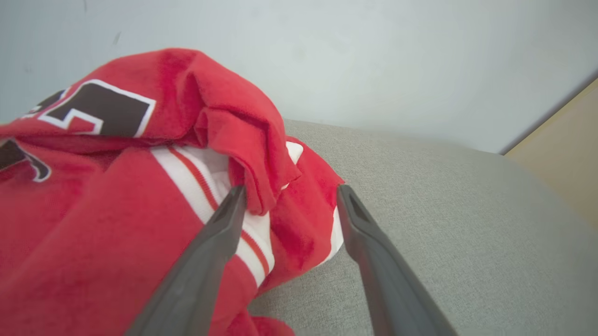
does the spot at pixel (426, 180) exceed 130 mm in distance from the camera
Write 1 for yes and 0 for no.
1

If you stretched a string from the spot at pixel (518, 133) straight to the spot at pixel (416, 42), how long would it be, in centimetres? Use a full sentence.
A string stretched from the spot at pixel (518, 133) to the spot at pixel (416, 42) would measure 55.8 cm.

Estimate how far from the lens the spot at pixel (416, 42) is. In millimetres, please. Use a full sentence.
The spot at pixel (416, 42) appears at a camera distance of 390 mm.

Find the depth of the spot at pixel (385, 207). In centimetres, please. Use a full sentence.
From the viewpoint of this photo, the spot at pixel (385, 207) is 21.7 cm away.

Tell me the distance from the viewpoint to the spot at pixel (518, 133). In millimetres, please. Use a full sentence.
The range from the camera to the spot at pixel (518, 133) is 669 mm.

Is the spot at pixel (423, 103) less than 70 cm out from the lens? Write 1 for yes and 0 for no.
1

